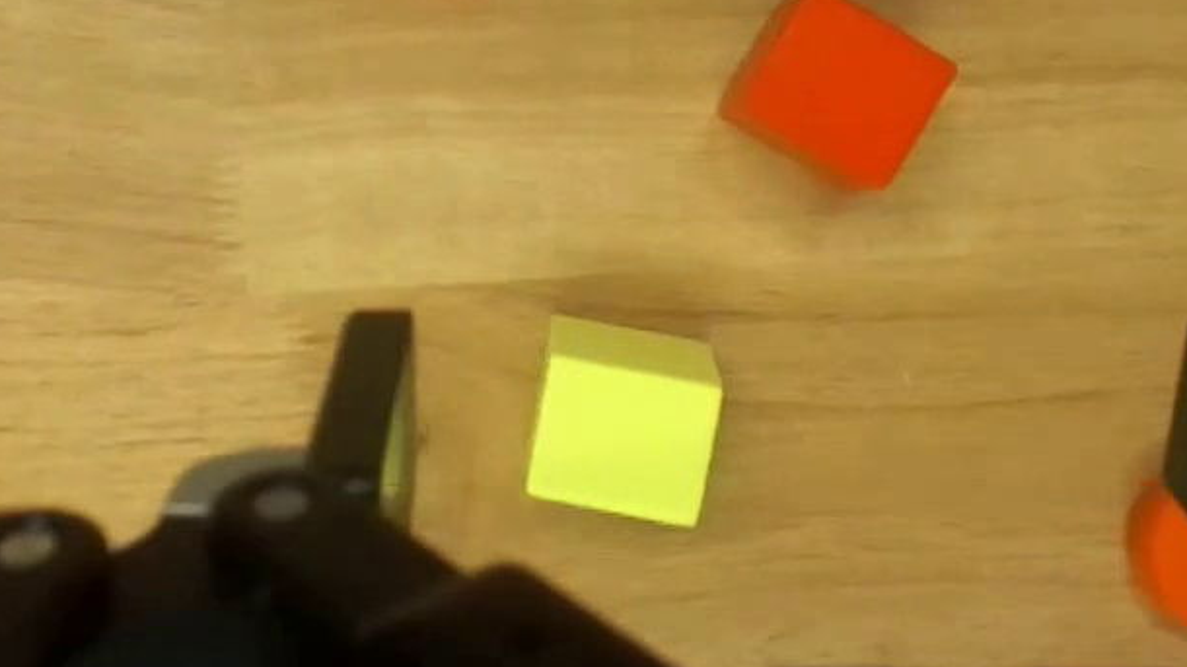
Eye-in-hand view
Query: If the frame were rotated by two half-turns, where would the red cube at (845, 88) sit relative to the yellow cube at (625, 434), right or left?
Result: Right
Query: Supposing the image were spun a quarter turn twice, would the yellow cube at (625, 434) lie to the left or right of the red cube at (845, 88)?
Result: Right
